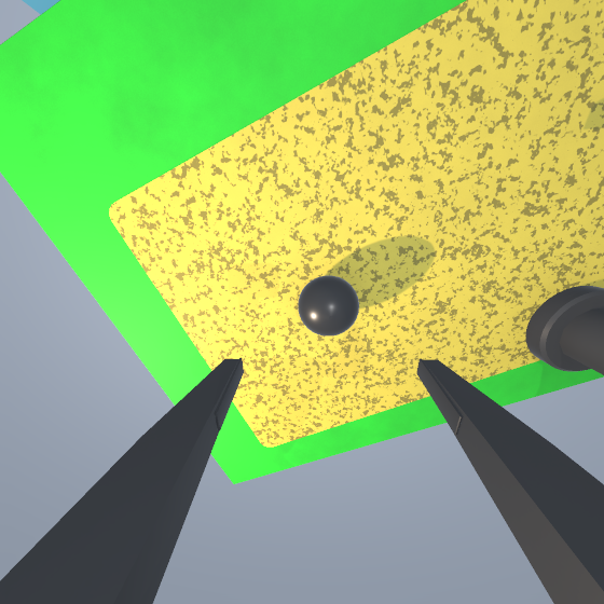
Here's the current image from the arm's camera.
The distance between the lens and the point at (533, 124) is 20 cm.
The depth of the ball @ (328, 305) is 20 cm.
In the depth comparison of the point at (251, 312) and the point at (321, 499), the closer one is the point at (251, 312).
The camera sees the point at (60, 467) at a depth of 150 cm.
